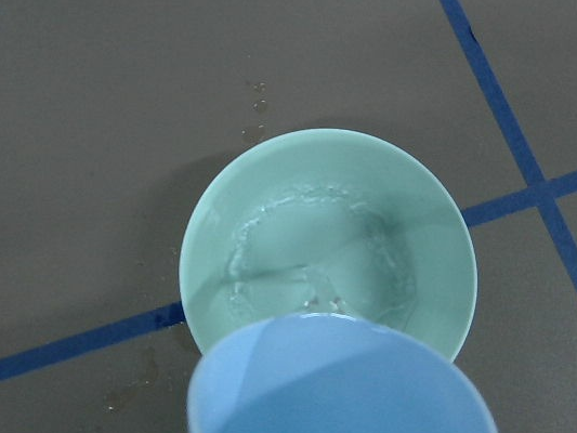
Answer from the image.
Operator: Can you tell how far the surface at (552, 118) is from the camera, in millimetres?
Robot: 268 mm
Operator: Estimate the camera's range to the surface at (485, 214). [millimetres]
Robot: 256 mm
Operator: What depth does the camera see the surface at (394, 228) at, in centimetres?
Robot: 23.8 cm
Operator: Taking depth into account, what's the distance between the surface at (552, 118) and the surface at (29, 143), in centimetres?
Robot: 27.8 cm
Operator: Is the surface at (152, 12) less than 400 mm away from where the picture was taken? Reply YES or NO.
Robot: YES
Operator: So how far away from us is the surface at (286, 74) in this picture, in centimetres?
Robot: 27.1 cm
